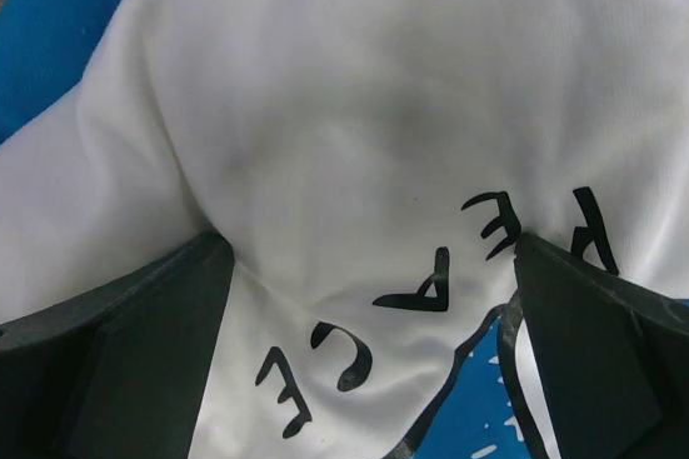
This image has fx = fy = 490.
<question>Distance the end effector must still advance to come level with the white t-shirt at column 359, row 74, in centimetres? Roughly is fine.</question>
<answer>2 cm ahead.</answer>
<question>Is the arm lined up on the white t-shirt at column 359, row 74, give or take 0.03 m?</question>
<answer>No</answer>
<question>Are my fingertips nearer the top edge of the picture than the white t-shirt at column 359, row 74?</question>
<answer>No.</answer>
